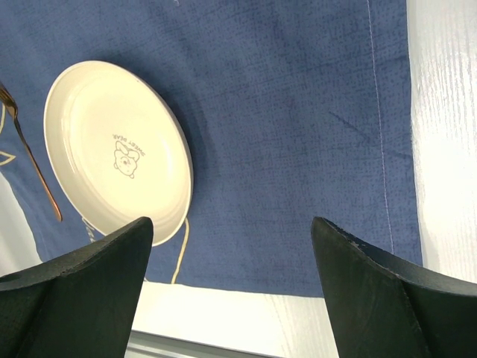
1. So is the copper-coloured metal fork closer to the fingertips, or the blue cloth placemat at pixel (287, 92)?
The blue cloth placemat.
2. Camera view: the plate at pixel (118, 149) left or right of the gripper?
Left.
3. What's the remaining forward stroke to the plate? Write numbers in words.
Fifteen centimetres.
